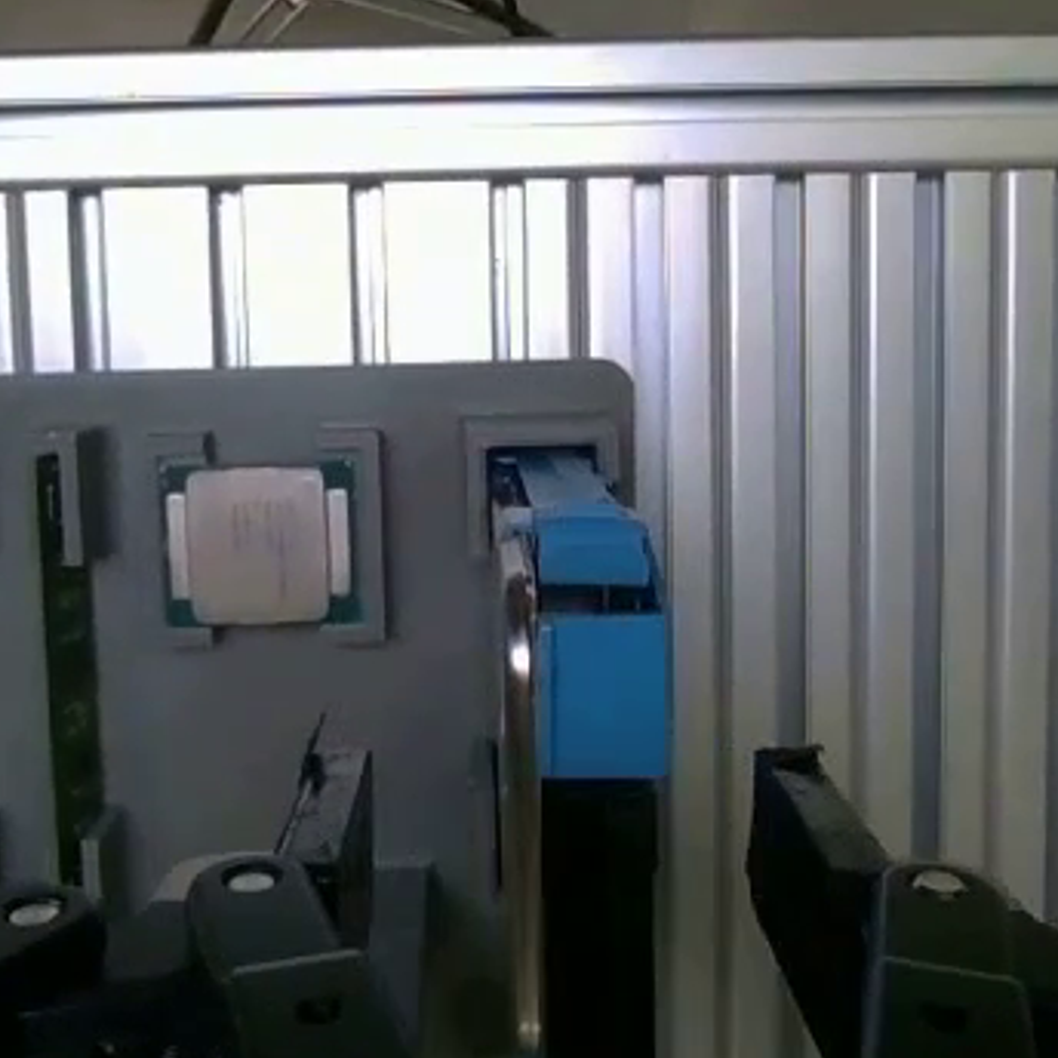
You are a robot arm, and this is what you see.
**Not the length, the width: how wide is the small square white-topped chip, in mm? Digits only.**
37

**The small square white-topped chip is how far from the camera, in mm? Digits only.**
321

